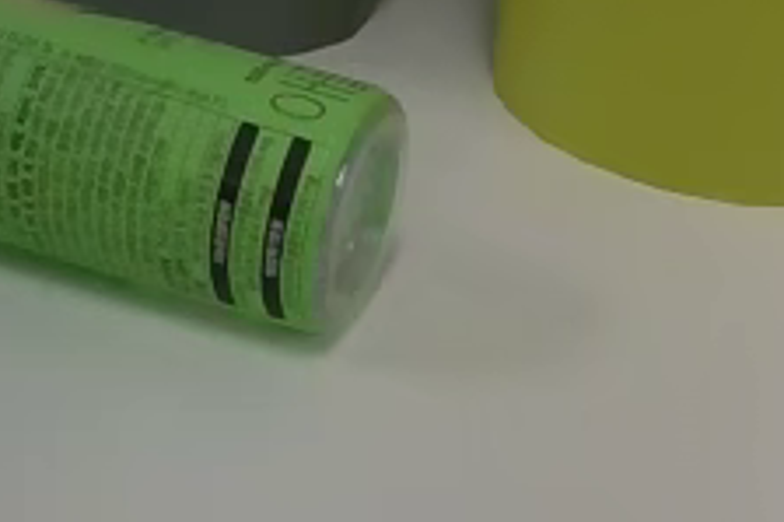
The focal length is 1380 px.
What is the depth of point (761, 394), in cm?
37.4
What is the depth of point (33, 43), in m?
0.325
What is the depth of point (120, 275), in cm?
33.9
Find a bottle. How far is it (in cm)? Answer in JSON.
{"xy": [271, 190], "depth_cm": 31.5}
